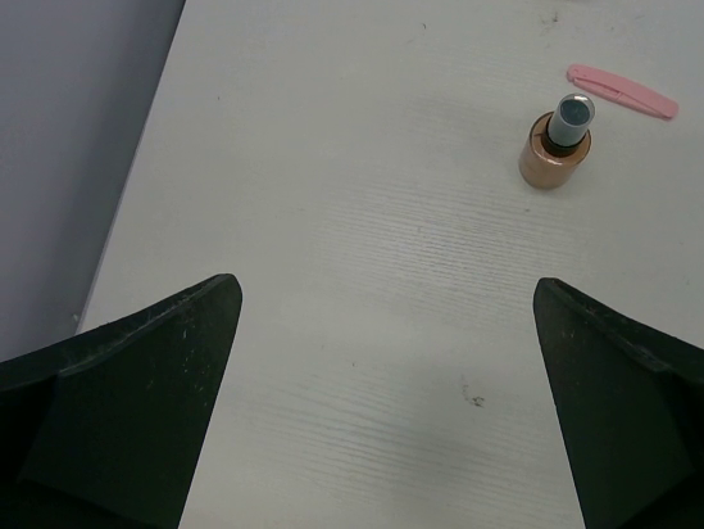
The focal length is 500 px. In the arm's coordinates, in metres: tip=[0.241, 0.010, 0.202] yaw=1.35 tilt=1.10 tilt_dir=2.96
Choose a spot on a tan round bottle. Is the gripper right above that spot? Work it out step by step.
Tan round bottle: at (559, 140)
Spot straight below the gripper: (418, 315)
Error right in the image ≈ 0.081 m
Error up in the image ≈ 0.090 m
Image right, in the arm's axes = (cos(yaw), sin(yaw)) = (cos(1.35), sin(1.35)) = (0.219, 0.976)
Image up, in the arm's axes = (-sin(yaw), cos(yaw)) = (-0.976, 0.219)
Move = error right × image right + error up × image up = 0.081 × (0.219, 0.976) + 0.090 × (-0.976, 0.219) = (-0.070, 0.099) m
Goal = tip + move = (0.241, 0.010) + (-0.070, 0.099) = (0.171, 0.109) m
Distance to move = √((-0.070)² + 0.099²) = 0.121 m
Lined up (within 0.02 m)? 0.121 ≥ 0.02, so no
